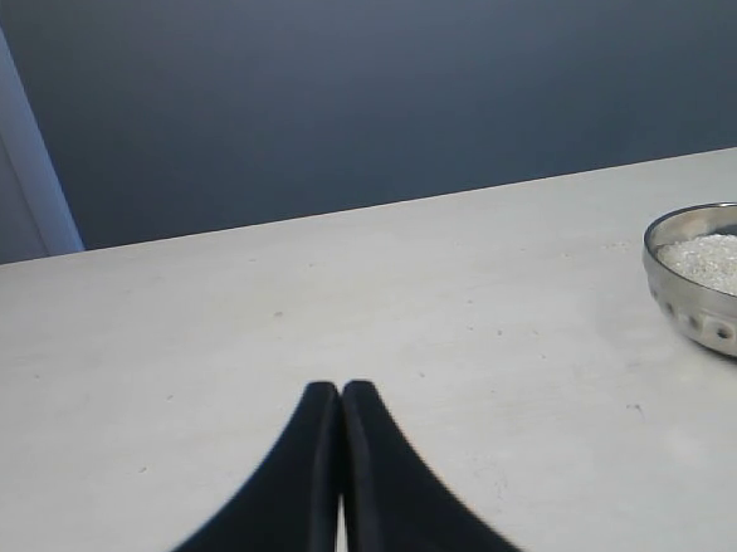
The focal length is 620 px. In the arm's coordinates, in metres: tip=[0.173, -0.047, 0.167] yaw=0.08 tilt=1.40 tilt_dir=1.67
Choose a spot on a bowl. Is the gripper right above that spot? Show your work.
Bowl: at (687, 306)
Where the gripper would land: below the image
Gap right in the image ≈ 0.210 m
Gap up in the image ≈ 0.246 m
Image right, in the arm's axes = (cos(yaw), sin(yaw)) = (cos(0.08), sin(0.08)) = (0.997, 0.080)
Image up, in the arm's axes = (-sin(yaw), cos(yaw)) = (-0.080, 0.997)
Move = gap right × image right + gap up × image up = 0.210 × (0.997, 0.080) + 0.246 × (-0.080, 0.997) = (0.190, 0.262) m
New position = tip + move = (0.173, -0.047) + (0.190, 0.262) = (0.363, 0.215) m
Distance to move = √(0.190² + 0.262²) = 0.324 m
Lined up (within 0.02 m)? 0.324 ≥ 0.02, so no
